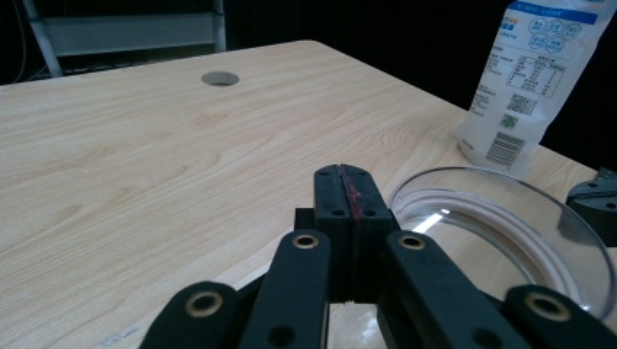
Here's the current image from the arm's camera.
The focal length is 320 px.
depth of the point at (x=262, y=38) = 188.2 cm.
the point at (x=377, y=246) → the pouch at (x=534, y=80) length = 29.1 cm.
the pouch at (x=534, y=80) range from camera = 28.1 cm.
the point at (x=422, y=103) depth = 44.9 cm.
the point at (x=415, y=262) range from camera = 6.5 cm.
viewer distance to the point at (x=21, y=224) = 21.5 cm.
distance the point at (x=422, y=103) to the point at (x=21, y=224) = 45.0 cm.
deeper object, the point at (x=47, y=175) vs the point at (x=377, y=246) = The point at (x=47, y=175).
